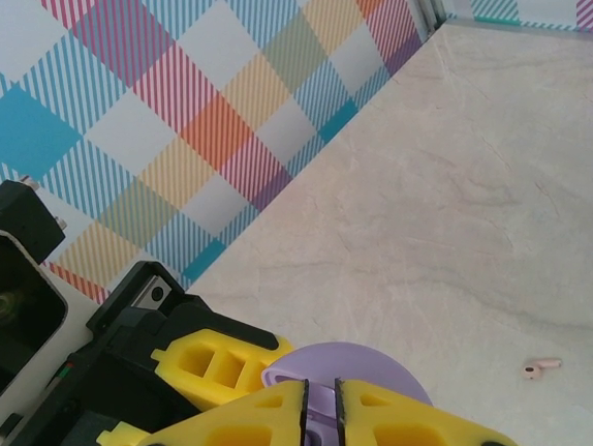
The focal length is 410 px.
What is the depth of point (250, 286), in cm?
58.9
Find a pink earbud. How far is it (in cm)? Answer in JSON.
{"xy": [532, 370], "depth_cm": 34.6}
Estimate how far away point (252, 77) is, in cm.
61.3
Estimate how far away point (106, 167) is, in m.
0.562
